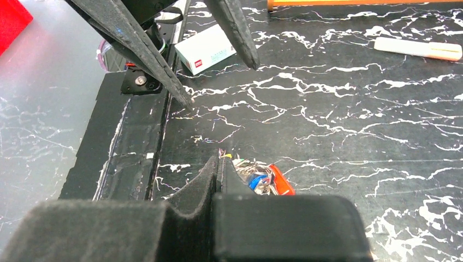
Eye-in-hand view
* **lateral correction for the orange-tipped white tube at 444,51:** right
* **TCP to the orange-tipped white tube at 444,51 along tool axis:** 23.5 cm
